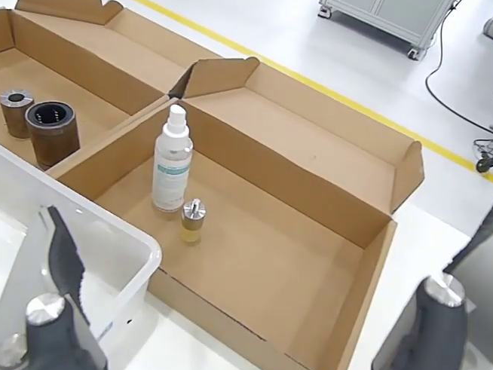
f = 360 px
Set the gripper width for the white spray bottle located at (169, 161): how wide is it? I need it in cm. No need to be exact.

4 centimeters

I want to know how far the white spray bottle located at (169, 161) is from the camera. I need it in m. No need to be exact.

0.38 meters

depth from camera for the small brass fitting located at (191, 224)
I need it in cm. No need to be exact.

39 centimeters

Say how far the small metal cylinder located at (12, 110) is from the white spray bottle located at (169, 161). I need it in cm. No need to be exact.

22 centimeters

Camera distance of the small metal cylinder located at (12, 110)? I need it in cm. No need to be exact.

43 centimeters

